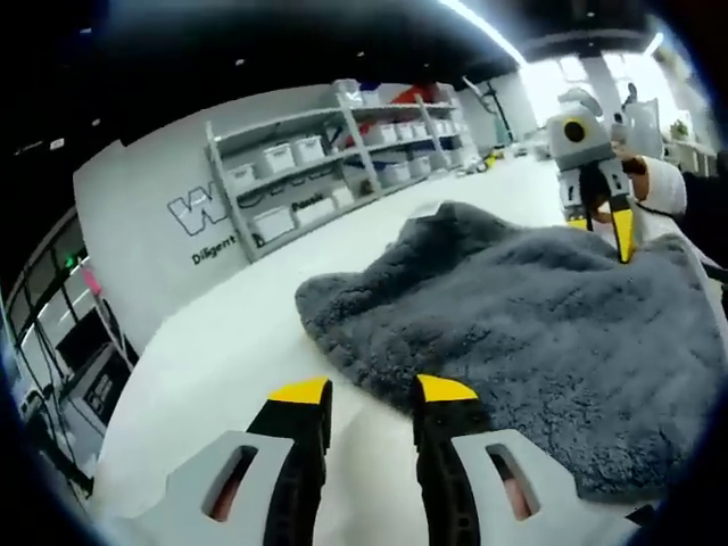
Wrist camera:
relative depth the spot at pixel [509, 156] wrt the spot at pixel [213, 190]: -1.02m
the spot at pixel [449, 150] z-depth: 3.73m
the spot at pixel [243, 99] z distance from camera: 2.14m
